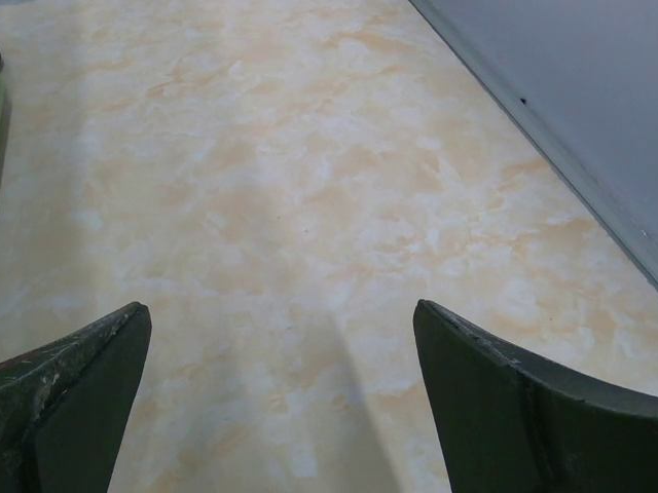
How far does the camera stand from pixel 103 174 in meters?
0.283

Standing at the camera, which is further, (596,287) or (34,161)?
(34,161)

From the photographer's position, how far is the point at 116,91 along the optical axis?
33.0 cm

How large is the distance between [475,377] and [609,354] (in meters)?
0.167

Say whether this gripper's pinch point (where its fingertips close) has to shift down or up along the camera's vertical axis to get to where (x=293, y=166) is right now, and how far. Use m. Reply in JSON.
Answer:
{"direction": "up", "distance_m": 0.074}

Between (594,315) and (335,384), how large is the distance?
142 millimetres

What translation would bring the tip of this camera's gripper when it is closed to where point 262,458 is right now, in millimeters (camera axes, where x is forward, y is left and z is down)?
(46, 13, 72)

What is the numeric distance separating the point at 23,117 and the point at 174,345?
0.745 ft

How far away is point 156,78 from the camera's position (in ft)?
1.121

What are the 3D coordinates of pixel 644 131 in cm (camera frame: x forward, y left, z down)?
(31.2, -21.0, -7.7)

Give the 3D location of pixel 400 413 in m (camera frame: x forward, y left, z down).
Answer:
(0.209, -0.033, 0.078)

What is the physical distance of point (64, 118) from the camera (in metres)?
0.311

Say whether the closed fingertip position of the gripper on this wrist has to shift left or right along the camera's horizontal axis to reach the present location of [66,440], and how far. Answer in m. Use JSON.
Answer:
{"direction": "left", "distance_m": 0.039}

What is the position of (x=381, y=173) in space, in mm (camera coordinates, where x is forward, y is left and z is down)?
(294, -34, -48)

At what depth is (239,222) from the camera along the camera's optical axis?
0.874ft

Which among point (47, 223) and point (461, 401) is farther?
point (47, 223)

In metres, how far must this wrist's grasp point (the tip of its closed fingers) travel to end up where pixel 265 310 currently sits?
0.089

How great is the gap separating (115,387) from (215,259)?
0.459ft

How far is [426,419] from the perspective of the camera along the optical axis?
0.208 meters

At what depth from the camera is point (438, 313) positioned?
133 mm

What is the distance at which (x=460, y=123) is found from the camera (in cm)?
32.4

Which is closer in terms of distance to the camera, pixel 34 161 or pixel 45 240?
pixel 45 240

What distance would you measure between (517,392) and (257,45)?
1.179ft

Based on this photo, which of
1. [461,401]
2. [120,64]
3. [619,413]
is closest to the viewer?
[619,413]

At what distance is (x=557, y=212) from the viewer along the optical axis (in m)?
0.282

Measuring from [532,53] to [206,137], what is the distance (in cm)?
28.0

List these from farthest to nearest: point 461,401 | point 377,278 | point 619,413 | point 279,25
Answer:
point 279,25 > point 377,278 > point 461,401 > point 619,413
